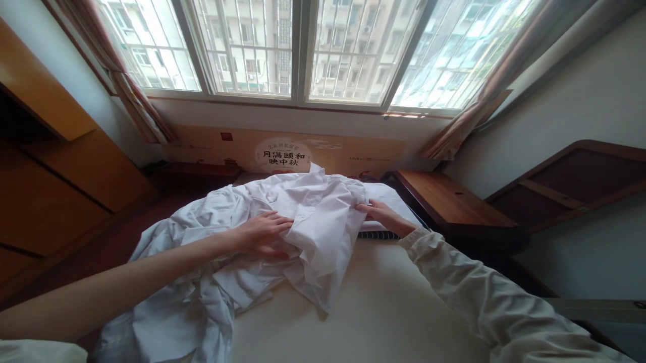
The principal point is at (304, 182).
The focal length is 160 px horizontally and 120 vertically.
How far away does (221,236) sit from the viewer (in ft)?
1.110

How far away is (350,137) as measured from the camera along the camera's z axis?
1.452 metres

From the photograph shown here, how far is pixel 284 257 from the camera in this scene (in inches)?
14.95

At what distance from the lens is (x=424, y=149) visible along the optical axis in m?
1.367

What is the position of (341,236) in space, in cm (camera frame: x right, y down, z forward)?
(8.8, 17.1, 38.1)

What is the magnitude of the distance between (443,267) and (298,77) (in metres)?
1.433

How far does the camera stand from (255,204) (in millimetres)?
515

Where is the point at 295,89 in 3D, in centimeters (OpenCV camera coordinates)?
(-6.4, -87.2, 114.0)

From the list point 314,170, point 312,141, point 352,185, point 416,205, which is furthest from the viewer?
point 312,141

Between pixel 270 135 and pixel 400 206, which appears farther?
pixel 270 135

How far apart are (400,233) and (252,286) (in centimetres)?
36.0

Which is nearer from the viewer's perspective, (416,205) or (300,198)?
(300,198)

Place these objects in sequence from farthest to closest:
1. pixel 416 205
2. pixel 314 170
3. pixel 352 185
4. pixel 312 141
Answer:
pixel 312 141
pixel 416 205
pixel 314 170
pixel 352 185

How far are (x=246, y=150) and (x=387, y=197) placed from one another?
1333 mm

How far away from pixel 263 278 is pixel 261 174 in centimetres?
146.6

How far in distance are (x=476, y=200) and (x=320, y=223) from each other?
1.376 m

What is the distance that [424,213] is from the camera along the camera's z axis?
1.002 meters

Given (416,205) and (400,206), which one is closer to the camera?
(400,206)

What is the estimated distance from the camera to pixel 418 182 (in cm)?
118.9

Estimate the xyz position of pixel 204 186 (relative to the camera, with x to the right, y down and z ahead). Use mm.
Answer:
(-879, 56, 1411)

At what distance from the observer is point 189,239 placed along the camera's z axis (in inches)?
14.89

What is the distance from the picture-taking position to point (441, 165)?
4.730ft

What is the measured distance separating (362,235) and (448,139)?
4.720ft
